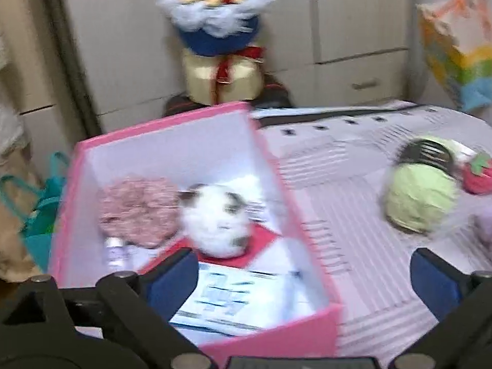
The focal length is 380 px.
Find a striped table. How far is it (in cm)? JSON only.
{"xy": [347, 227], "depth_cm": 42.7}
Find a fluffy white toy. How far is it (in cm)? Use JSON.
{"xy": [217, 224], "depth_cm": 35.1}
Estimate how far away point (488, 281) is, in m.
0.09
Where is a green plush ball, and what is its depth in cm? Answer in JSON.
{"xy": [420, 197], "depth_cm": 37.7}
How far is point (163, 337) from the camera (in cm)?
6.8
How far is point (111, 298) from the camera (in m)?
0.08
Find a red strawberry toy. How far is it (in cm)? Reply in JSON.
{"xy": [483, 176], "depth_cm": 44.3}
